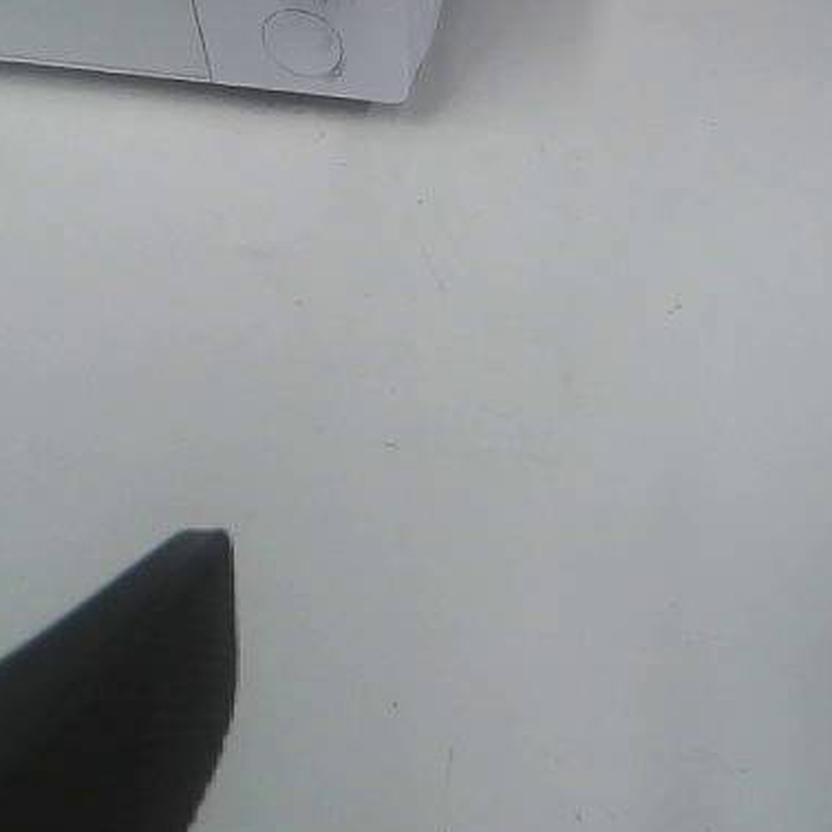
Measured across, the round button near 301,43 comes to 35 millimetres.
